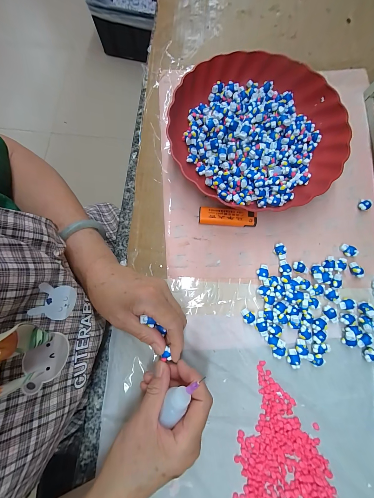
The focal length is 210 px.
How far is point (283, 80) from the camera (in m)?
0.288
